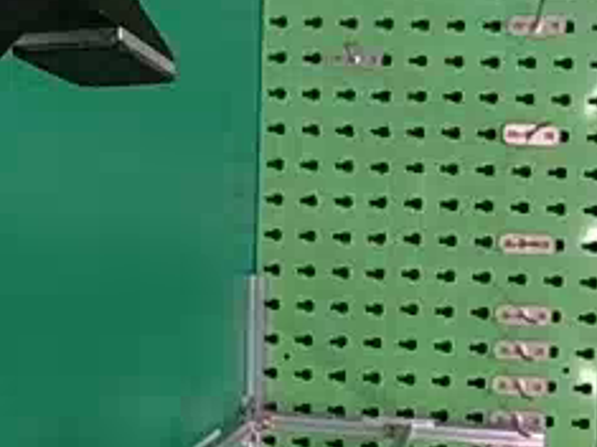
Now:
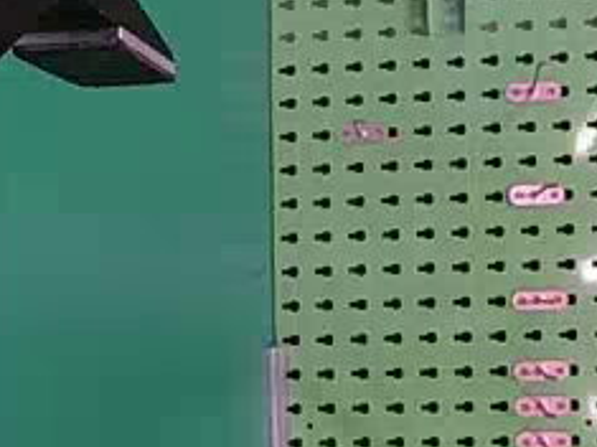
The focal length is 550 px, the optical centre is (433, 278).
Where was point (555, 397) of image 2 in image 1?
[535, 343]
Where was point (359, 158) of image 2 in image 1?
[350, 85]
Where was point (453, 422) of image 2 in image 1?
[430, 361]
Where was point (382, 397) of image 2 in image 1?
[361, 332]
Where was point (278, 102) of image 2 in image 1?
[269, 20]
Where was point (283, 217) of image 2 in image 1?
[269, 142]
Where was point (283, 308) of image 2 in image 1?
[265, 236]
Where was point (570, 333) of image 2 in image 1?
[555, 280]
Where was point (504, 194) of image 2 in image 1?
[497, 132]
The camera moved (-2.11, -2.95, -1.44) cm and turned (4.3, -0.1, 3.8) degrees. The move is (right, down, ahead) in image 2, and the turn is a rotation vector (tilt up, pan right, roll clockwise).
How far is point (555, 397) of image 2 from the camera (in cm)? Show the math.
Same point in image 1: (535, 343)
Lens distortion: small
With the camera's turn undone = (535, 343) rotated by (-4.3, 0.1, -3.8) degrees = (543, 378)
Disparity in y = 378 − 397 = -19 px
Pixels from centre = 378 − 278 = 100 px
Depth = (focal length × move down − pixels from centre × move ahead) ÷ disparity = (550 × (-2.95) − 100 × (-1.44)) ÷ (-19) = (-1622.5 − (-144)) ÷ (-19) = -1478.5 ÷ (-19) = 77.8 cm
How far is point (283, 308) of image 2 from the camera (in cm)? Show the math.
Same point in image 1: (265, 236)
Lens distortion: small
With the camera's turn undone = (265, 236) rotated by (-4.3, 0.1, -3.8) degrees = (265, 288)
Disparity in y = 288 − 308 = -20 px
Pixels from centre = 288 − 278 = 10 px
Depth = (focal length × move down − pixels from centre × move ahead) ÷ disparity = (550 × (-2.95) − 10 × (-1.44)) ÷ (-20) = (-1622.5 − (-14.4)) ÷ (-20) = -1608.1 ÷ (-20) = 80.4 cm
